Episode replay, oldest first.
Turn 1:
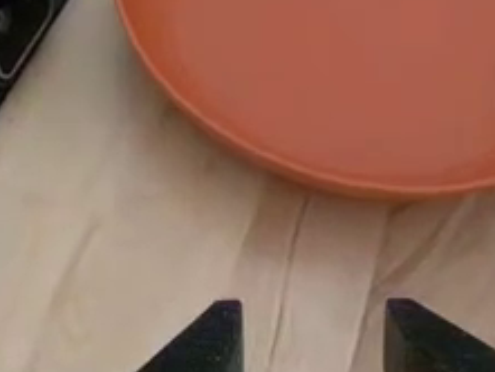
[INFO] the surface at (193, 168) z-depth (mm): 258
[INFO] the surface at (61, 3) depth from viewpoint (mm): 293
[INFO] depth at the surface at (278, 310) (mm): 233
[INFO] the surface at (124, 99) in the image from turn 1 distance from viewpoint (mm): 272
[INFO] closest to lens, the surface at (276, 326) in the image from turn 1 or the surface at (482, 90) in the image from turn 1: surface at (276, 326) in the image from turn 1
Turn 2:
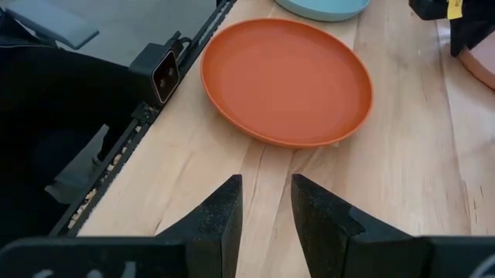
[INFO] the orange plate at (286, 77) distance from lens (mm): 304
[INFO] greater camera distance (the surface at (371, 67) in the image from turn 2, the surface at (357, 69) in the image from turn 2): surface at (371, 67) in the image from turn 2
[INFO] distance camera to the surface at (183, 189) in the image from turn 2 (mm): 224
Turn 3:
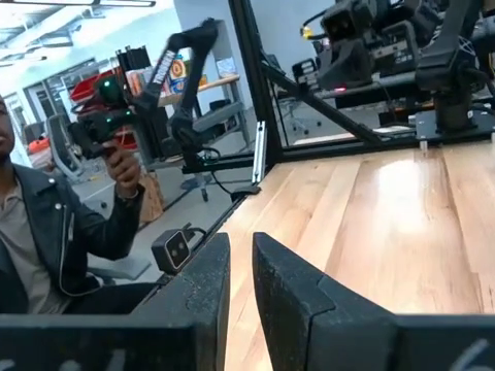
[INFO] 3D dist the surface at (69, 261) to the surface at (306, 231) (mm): 539
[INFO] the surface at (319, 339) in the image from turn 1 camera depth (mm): 229
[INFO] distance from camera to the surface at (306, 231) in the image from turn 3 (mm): 486
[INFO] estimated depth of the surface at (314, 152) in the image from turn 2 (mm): 264
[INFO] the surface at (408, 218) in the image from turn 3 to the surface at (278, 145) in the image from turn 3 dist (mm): 396
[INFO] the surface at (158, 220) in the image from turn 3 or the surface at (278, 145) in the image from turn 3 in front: surface at (278, 145) in the image from turn 3
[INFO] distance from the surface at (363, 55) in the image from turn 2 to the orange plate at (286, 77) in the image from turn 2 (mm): 143
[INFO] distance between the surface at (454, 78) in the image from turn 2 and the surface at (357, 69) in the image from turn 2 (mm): 178
